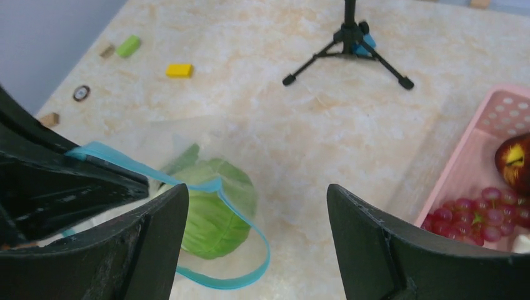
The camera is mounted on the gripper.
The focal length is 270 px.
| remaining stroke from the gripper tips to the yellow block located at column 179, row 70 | 37cm |
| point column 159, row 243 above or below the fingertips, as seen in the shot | below |
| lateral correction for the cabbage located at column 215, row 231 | left |
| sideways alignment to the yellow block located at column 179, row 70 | left by 16cm |
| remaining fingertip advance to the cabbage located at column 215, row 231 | 2cm |
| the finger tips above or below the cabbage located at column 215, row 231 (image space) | above |
